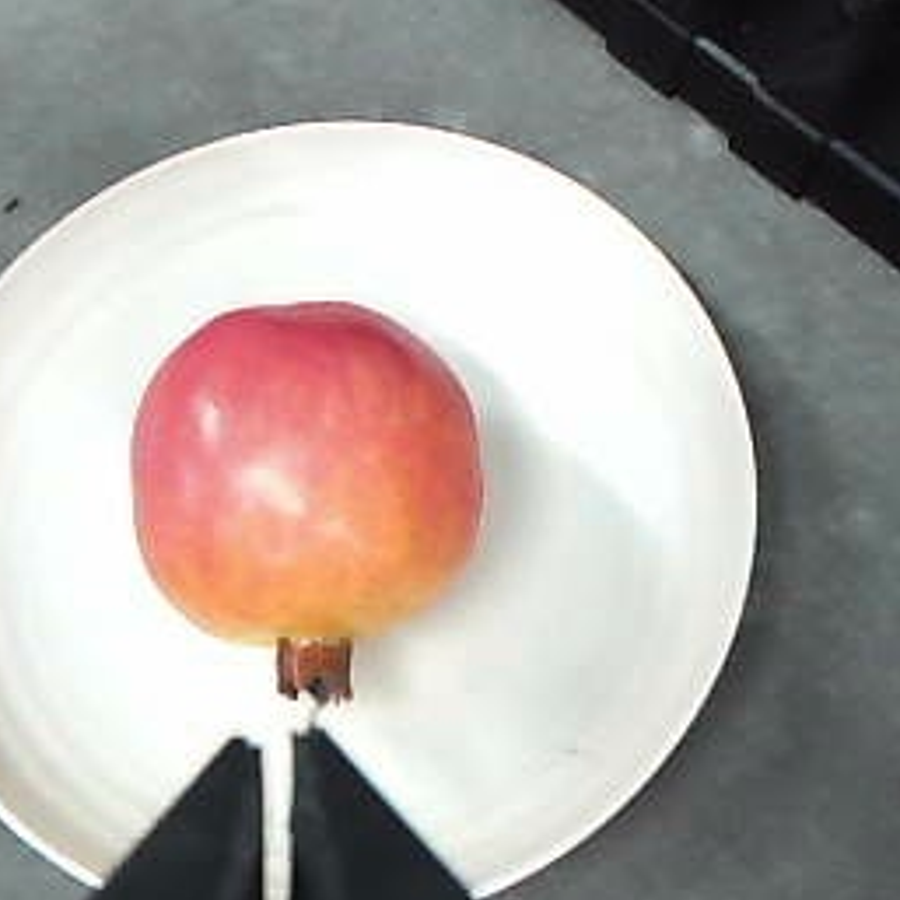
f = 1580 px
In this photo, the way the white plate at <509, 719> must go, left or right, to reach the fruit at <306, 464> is left.
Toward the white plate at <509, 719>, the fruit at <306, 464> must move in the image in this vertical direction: down.
